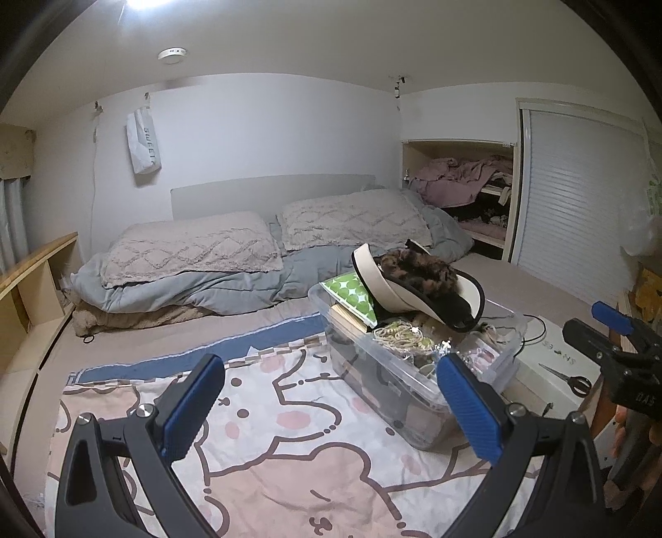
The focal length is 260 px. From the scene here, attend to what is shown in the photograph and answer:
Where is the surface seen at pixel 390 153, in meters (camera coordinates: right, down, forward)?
(0.388, -0.834, 1.447)

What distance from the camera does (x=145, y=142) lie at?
684 mm

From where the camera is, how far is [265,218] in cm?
117.3

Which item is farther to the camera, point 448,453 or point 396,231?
point 396,231

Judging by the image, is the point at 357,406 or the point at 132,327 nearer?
the point at 357,406

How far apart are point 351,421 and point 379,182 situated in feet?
4.637

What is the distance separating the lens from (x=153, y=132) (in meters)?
0.708

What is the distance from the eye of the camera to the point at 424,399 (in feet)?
0.936

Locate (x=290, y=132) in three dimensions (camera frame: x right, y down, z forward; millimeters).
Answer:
(-189, -731, 1069)

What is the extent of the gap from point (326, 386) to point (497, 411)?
468 millimetres

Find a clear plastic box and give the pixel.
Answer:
[372,387]

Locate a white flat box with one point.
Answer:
(550, 356)

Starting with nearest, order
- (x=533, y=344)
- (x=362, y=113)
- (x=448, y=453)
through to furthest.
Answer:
(x=448, y=453), (x=533, y=344), (x=362, y=113)

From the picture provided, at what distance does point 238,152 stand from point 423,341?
106.2cm

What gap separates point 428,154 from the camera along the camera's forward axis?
138.7 cm

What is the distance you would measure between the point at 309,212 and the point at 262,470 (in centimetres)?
94.6

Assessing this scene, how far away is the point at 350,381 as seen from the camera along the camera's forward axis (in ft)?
1.560

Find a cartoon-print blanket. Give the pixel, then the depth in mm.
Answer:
(290, 439), 378 mm

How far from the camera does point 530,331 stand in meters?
0.566

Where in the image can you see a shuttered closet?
(579, 207)

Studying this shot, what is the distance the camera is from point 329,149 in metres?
1.219
